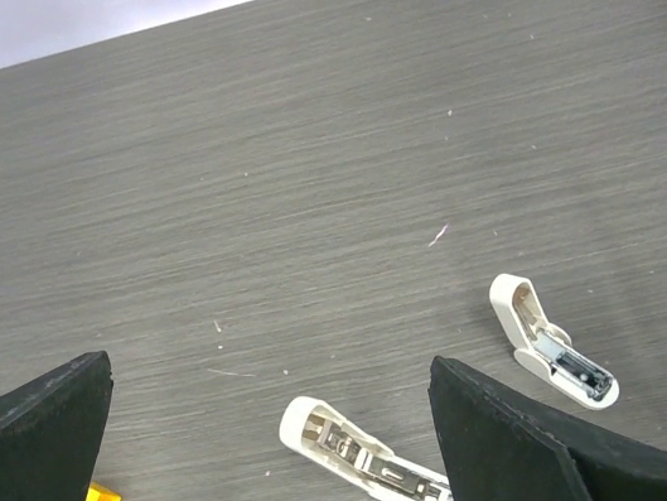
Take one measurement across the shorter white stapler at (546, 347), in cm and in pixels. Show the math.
Actual span ≈ 3.5 cm
Edges: (523, 368), (564, 332)
Span in the image = √((564 − 523)² + (368 − 332)²) = 55 px
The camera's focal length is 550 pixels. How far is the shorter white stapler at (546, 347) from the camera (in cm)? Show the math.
Depth = focal length × actual span / span in the image = 550 × 3.5 / 55 = 35.0 cm
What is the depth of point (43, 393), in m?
0.11
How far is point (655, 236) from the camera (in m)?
0.39
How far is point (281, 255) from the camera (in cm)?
44.4
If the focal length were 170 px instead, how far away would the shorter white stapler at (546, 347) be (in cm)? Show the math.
Depth = focal length × actual span / span in the image = 170 × 3.5 / 55 = 10.8 cm
